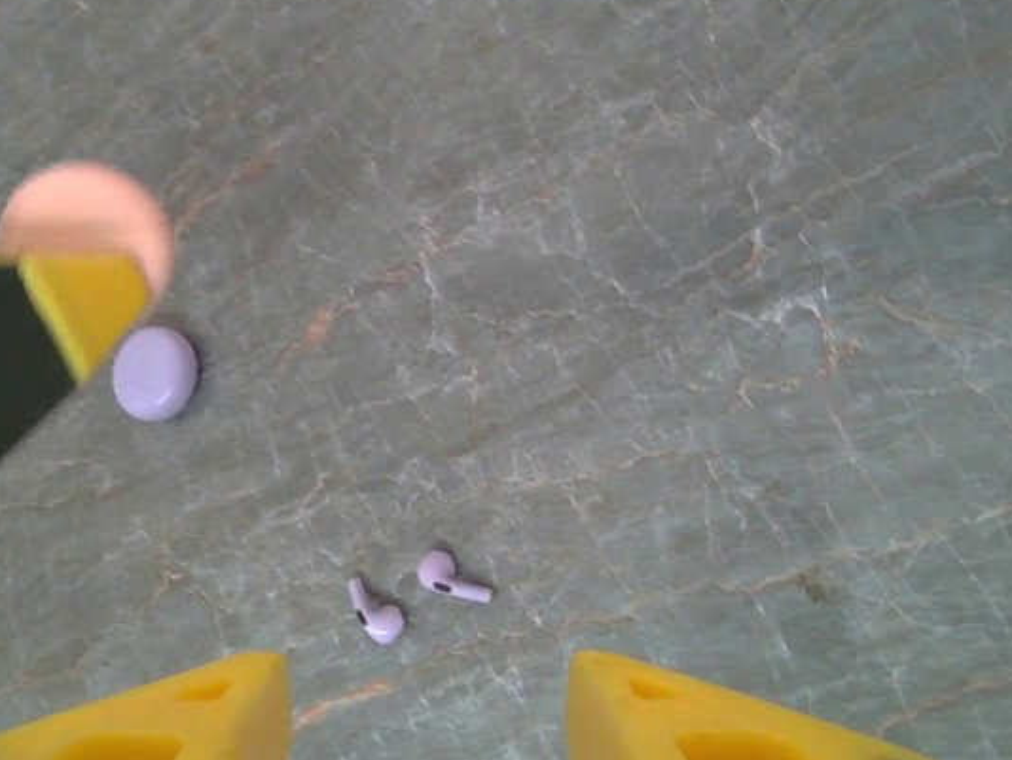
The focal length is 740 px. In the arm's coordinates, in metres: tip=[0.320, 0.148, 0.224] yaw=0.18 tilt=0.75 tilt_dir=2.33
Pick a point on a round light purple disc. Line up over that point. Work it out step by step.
Round light purple disc: at (158, 362)
Spot straight below the gripper: (678, 575)
Error right in the image ≈ -0.244 m
Error up in the image ≈ 0.099 m
Image right, in the arm's axes = (cos(yaw), sin(yaw)) = (cos(0.18), sin(0.18)) = (0.984, 0.179)
Image up, in the arm's axes = (-sin(yaw), cos(yaw)) = (-0.179, 0.984)
Move = error right × image right + error up × image up = -0.244 × (0.984, 0.179) + 0.099 × (-0.179, 0.984) = (-0.258, 0.054) m
Goal = tip + move = (0.320, 0.148) + (-0.258, 0.054) = (0.062, 0.202) m
Distance to move = √((-0.258)² + 0.054²) = 0.264 m
Already lined up (within 0.02 m)? 0.264 ≥ 0.02, so no
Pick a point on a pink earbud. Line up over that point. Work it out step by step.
Pink earbud: at (436, 571)
Spot straight below the gripper: (678, 575)
Error right in the image ≈ -0.095 m
Error up in the image ≈ 0.000 m
Image right, in the arm's axes = (cos(yaw), sin(yaw)) = (cos(0.18), sin(0.18)) = (0.984, 0.179)
Image up, in the arm's axes = (-sin(yaw), cos(yaw)) = (-0.179, 0.984)
Move = error right × image right + error up × image up = -0.095 × (0.984, 0.179) + 0.000 × (-0.179, 0.984) = (-0.093, -0.017) m
Goal = tip + move = (0.320, 0.148) + (-0.093, -0.017) = (0.227, 0.131) m
Distance to move = √((-0.093)² + (-0.017)²) = 0.095 m
Already lined up (within 0.02 m)? 0.095 ≥ 0.02, so no
